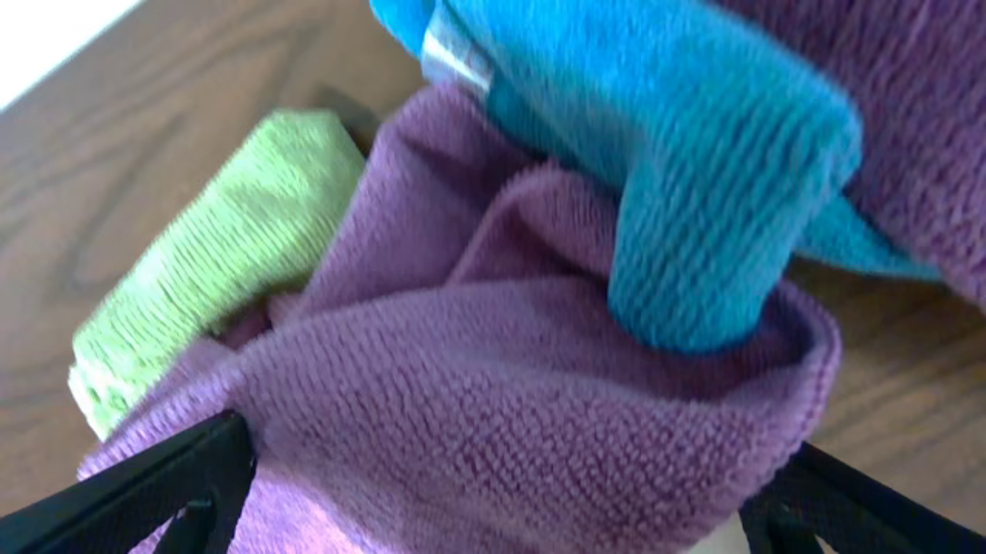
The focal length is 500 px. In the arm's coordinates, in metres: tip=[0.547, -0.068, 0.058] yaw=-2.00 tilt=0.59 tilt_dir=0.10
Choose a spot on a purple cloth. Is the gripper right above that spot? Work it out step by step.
Purple cloth: at (898, 48)
Going straight down, the gripper lands at: (487, 458)
Gap right in the image ≈ 0.072 m
Gap up in the image ≈ 0.074 m
Image right, in the arm's axes = (cos(yaw), sin(yaw)) = (cos(-2.00), sin(-2.00)) = (-0.416, -0.909)
Image up, in the arm's axes = (-sin(yaw), cos(yaw)) = (0.909, -0.416)
Move = gap right × image right + gap up × image up = 0.072 × (-0.416, -0.909) + 0.074 × (0.909, -0.416) = (0.037, -0.096) m
New position = tip + move = (0.547, -0.068) + (0.037, -0.096) = (0.584, -0.164) m
Length of the move = √(0.037² + (-0.096)²) = 0.103 m
Lined up (within 0.02 m)? 0.103 ≥ 0.02, so no
